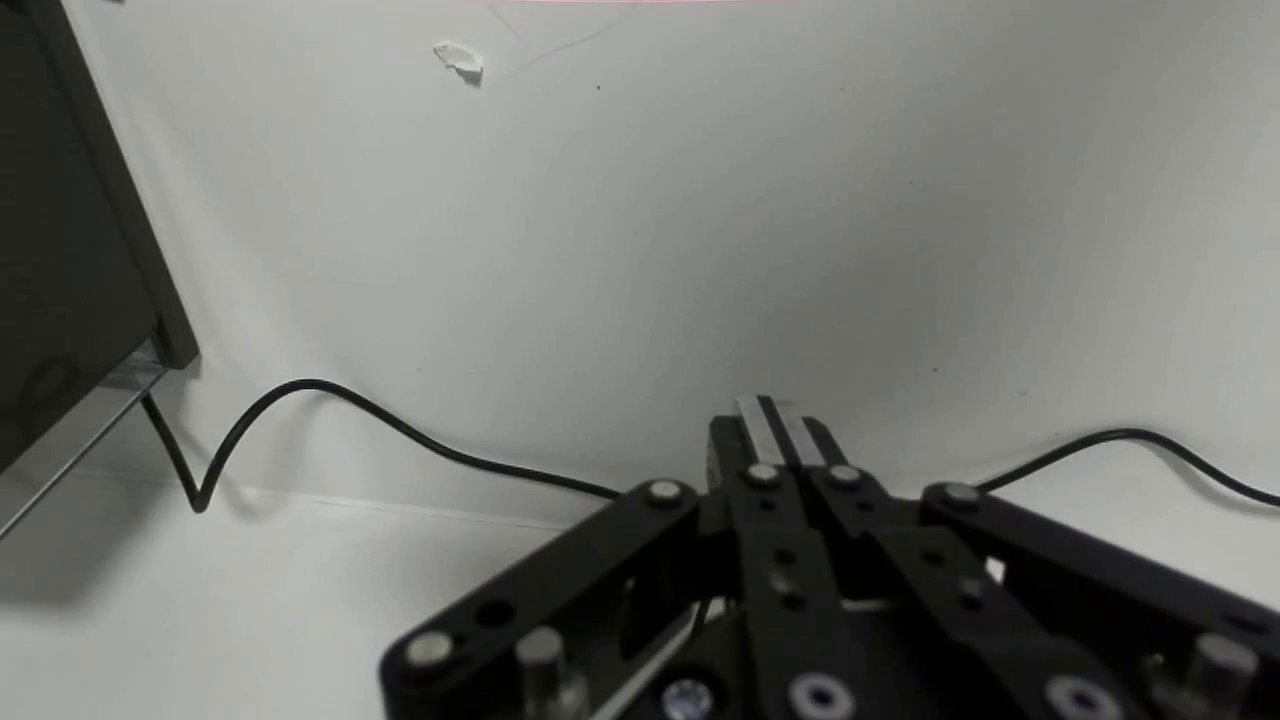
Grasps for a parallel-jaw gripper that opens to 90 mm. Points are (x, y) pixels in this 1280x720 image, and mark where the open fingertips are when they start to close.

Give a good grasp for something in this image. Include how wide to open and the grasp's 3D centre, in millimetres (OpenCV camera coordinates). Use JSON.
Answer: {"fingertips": [[212, 425], [258, 457]], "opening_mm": 34, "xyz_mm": [-253, 53, 439]}

